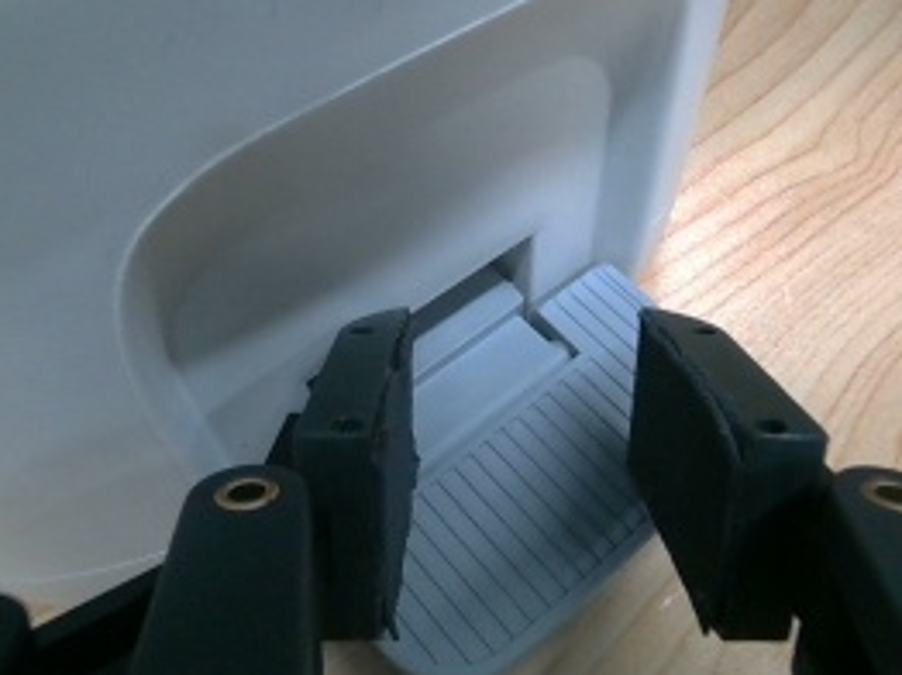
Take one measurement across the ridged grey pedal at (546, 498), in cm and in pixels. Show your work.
Actual size ≈ 2.5 cm
Edge pixels: (470, 443), (626, 556)
Size in pixels = √((626 − 470)² + (556 − 443)²) = 193 px
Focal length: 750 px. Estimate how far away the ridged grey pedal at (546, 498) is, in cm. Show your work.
Distance = focal length × actual size / size in pixels = 750 × 2.5 / 193 = 9.7 cm
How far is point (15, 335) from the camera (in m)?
0.06
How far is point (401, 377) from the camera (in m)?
0.08
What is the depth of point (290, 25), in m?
0.06
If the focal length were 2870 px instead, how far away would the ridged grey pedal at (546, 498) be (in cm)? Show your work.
Distance = focal length × actual size / size in pixels = 2870 × 2.5 / 193 = 37.2 cm
